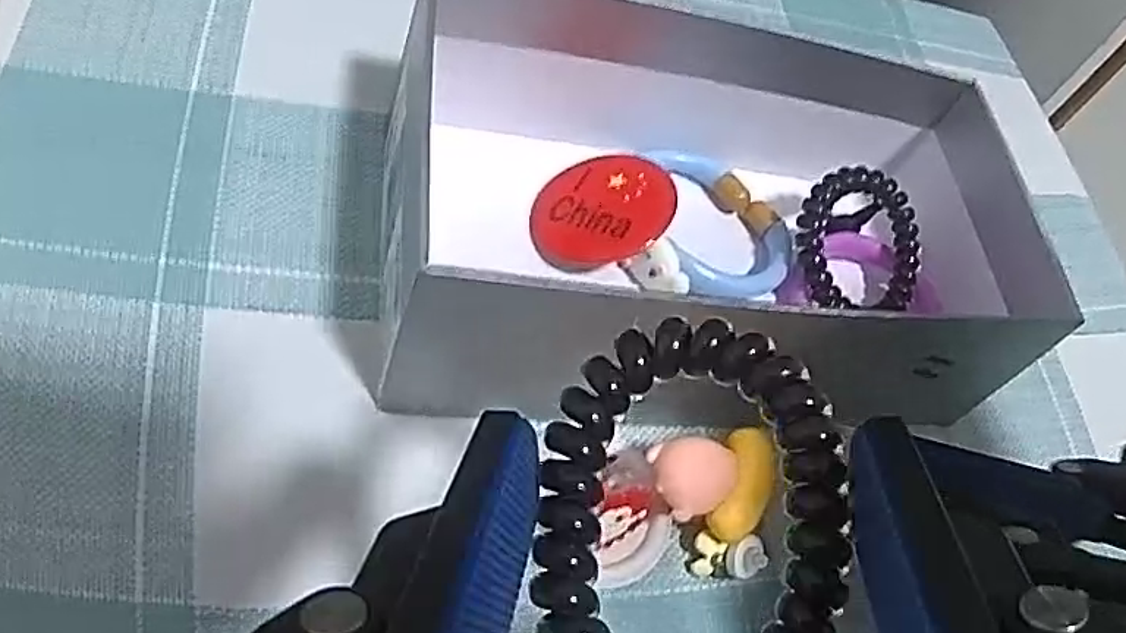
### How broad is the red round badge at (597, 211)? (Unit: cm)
approx. 4.3 cm

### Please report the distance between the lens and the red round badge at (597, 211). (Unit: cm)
approx. 25.4 cm

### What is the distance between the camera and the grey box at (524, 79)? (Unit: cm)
approx. 25.8 cm

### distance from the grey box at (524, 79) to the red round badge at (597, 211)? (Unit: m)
approx. 0.045 m

